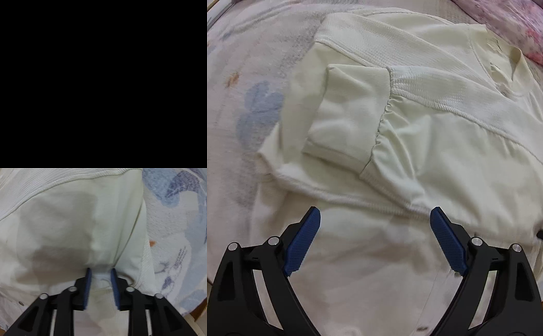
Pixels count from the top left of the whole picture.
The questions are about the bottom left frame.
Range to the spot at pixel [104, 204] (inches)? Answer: About 3.5 inches
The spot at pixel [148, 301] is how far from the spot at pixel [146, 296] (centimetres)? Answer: About 0.6 centimetres
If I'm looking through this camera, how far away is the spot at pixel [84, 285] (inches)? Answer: About 3.3 inches
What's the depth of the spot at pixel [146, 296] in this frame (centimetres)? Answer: About 7.4 centimetres
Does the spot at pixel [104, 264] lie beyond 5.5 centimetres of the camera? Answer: Yes
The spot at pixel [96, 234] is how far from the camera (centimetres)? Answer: About 9.9 centimetres
